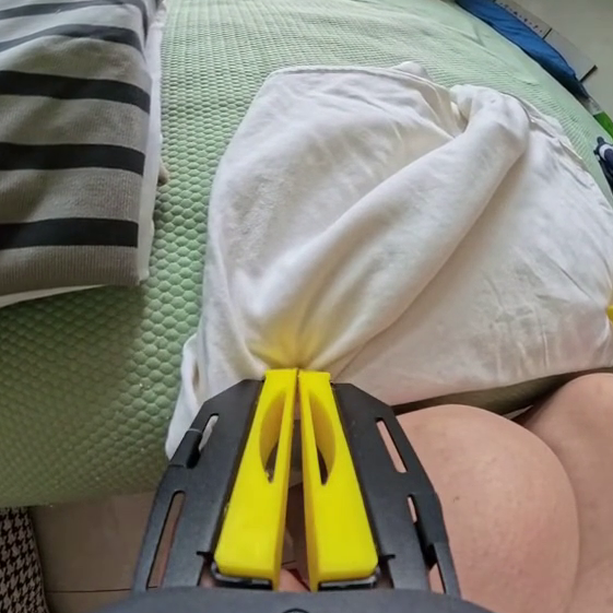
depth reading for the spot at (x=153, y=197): 0.134 metres
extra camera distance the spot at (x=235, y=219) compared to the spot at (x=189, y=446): 0.074 metres
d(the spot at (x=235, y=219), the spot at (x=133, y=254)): 0.054 metres
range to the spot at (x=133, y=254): 0.117 metres
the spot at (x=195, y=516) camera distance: 0.058 metres
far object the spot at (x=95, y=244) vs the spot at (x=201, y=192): the spot at (x=201, y=192)
